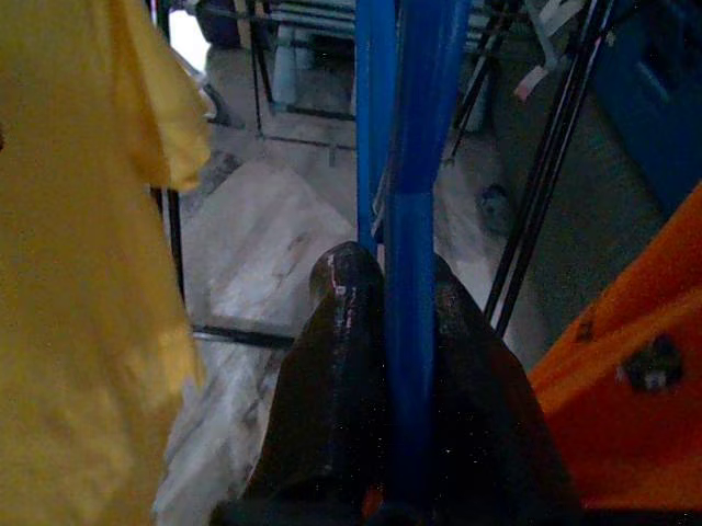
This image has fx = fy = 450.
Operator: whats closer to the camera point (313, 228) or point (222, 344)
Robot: point (222, 344)
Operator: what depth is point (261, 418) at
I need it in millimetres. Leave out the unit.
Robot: 758
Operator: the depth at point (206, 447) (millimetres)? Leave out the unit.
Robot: 719
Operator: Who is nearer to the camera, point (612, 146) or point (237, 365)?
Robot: point (612, 146)
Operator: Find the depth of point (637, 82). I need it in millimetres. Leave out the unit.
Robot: 629
